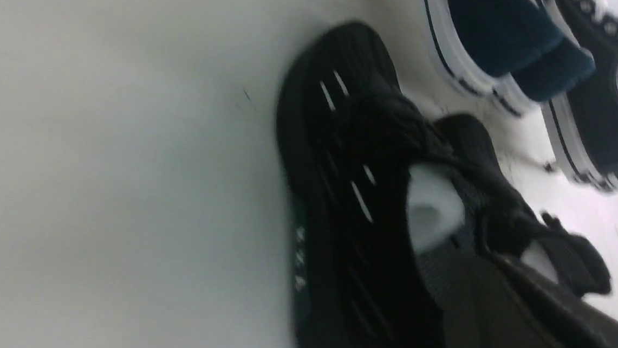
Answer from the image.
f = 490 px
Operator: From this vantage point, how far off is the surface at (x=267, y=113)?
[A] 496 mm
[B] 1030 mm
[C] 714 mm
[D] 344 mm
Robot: [D]
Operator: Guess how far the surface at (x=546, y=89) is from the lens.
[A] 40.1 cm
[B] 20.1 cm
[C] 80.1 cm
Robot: [A]
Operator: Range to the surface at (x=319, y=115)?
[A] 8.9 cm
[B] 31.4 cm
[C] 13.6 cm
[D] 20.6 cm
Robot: [B]
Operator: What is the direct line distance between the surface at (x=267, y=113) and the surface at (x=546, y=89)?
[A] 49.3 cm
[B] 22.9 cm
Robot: [B]
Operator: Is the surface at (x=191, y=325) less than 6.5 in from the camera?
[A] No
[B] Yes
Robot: [A]
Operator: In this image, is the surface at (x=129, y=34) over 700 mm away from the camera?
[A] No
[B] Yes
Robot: [A]
